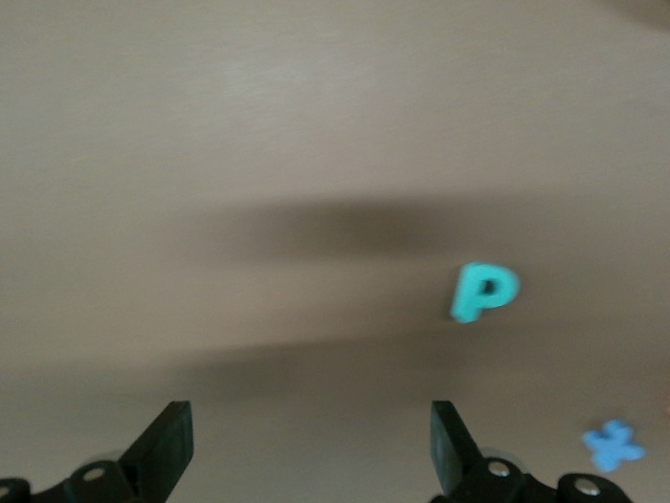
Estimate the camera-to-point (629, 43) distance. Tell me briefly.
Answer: About 0.185 meters.
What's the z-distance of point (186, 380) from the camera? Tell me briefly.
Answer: Close to 0.223 meters.
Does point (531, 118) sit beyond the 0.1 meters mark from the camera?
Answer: Yes.
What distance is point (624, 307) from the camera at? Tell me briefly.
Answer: About 0.216 meters.
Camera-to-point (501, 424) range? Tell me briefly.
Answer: Estimated at 0.232 meters.
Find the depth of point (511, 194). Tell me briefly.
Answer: I'd say 0.201 meters.
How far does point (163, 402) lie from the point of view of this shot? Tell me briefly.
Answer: Roughly 0.226 meters from the viewpoint.
